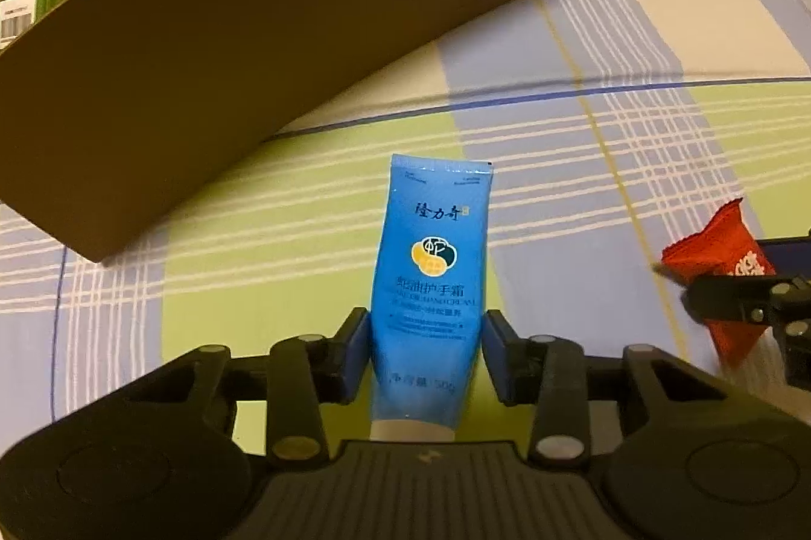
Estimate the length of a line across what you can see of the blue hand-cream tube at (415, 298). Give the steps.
True size ≈ 3.9 cm
Edges: (372, 295), (482, 303)
Size in pixels = √((482 - 372)² + (303 - 295)²) = 110 px
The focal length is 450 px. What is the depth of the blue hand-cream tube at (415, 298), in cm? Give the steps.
Distance = focal length × true size / size in pixels = 450 × 3.9 / 110 = 16.0 cm
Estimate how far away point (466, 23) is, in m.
0.242
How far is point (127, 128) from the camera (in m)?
0.140
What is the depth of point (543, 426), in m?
0.066
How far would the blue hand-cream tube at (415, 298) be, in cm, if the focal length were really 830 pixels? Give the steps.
Distance = focal length × true size / size in pixels = 830 × 3.9 / 110 = 29.4 cm
